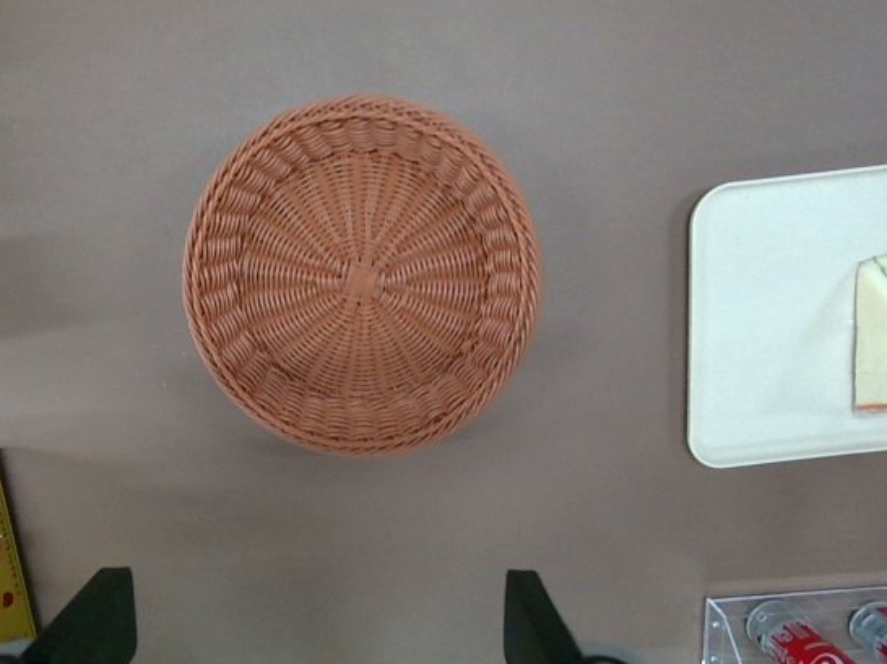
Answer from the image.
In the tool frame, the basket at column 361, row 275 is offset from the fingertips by 0.2 inches to the right, 3.0 inches up and 16.1 inches forward.
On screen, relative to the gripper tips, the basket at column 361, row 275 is higher.
